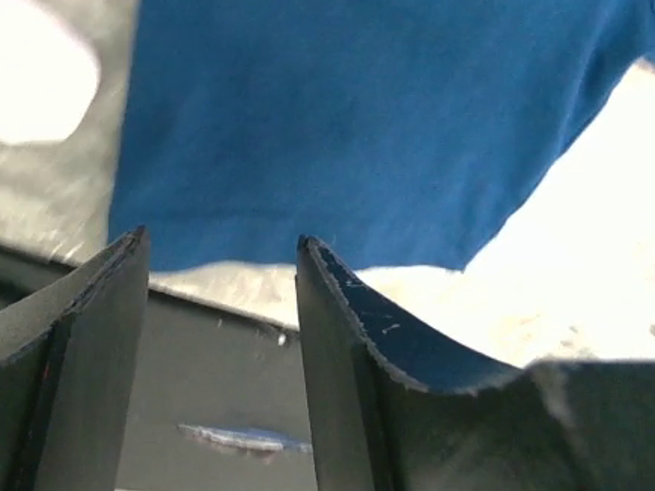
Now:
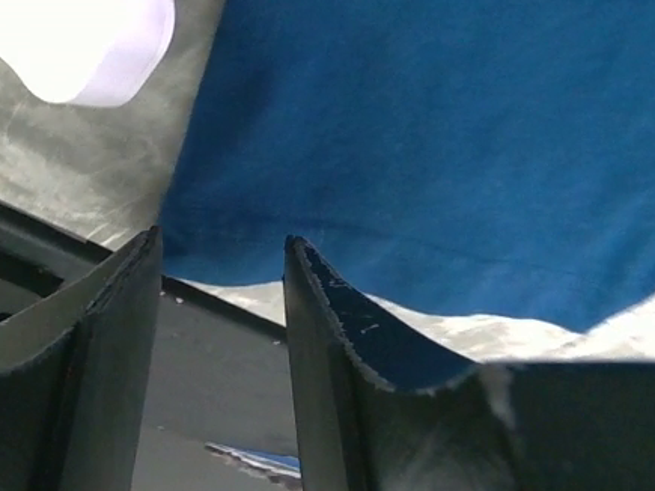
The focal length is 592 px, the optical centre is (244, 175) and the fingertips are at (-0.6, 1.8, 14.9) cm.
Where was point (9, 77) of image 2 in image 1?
out of view
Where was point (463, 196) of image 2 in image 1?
[337, 172]
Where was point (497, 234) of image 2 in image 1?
[371, 198]
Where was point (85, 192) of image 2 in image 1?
[46, 215]
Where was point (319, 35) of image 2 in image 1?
[205, 66]
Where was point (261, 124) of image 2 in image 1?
[174, 139]
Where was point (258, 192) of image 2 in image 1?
[180, 193]
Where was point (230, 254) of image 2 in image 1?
[163, 246]
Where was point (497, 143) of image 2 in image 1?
[351, 129]
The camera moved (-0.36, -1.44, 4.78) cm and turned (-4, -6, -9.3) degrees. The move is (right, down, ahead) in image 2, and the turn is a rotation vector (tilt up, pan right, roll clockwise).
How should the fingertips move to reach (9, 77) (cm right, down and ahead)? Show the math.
Same point in image 1: out of view, so can't triangulate
Depth ≈ 13.4 cm
Right of the camera = (x - centre x) · depth / focal length = (9 - 244) · 13.4 / 592 = -5.3 cm
Down from the camera = (y - centre y) · depth / focal length = (77 - 175) · 13.4 / 592 = -2.2 cm
Offset = (right, down, depth) - fingertips = (-5.3, -2.2, 13.4) - (-0.6, 1.8, 14.9) = (-4.7, -4.0, -1.5) cm
If I closed now, would that point be between the fingertips? no
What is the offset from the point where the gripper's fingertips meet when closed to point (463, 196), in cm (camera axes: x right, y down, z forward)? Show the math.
Same point in image 1: (337, 172)
Lens distortion: small
Corrected for the turn = (337, 172) rotated by (4, 6, 9.3) degrees = (404, 151)
Shift in x = 404 - 463 = -59 px
Pixels from centre = 404 - 244 = 160 px
Depth = (focal length · move right - pixels from centre · move ahead) / shift = (592 · (-0.36) - 160 · 4.78) / (-59) = (-213.12 - 764.8) / (-59) = -977.92 / (-59) = 16.6 cm
Right of the camera = (x - centre x) · depth / focal length = (463 - 244) · 16.6 / 592 = 6.1 cm
Down from the camera = (y - centre y) · depth / focal length = (196 - 175) · 16.6 / 592 = 0.6 cm
Offset = (right, down, depth) - fingertips = (6.1, 0.6, 16.6) - (-0.6, 1.8, 14.9) = (6.7, -1.2, 1.7) cm
If I closed now, would that point be between the fingertips? no
